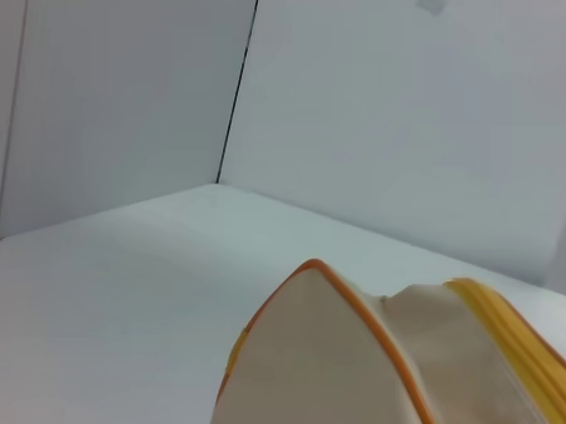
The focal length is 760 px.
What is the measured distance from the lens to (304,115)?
935mm

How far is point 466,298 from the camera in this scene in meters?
0.31

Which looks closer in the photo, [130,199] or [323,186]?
[130,199]

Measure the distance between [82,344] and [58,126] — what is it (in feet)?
0.75

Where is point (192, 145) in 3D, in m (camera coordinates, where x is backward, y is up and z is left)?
(-0.891, 0.078, 0.106)

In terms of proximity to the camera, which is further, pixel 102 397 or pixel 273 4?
pixel 273 4

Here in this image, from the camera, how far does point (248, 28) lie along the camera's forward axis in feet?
3.08

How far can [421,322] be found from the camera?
1.044 ft

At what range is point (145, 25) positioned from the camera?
0.72 meters

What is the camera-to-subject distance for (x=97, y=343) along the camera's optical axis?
0.49 meters

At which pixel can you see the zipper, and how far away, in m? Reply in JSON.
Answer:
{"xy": [532, 358], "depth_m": 0.267}

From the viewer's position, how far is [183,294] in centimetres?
60.1

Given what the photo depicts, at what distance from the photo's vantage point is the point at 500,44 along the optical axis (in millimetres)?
843

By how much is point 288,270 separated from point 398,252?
192 mm

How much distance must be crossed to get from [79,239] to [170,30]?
23.9cm

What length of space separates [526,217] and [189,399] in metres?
0.53

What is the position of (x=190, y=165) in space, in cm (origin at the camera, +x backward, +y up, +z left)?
(-90.4, 5.5, 10.9)
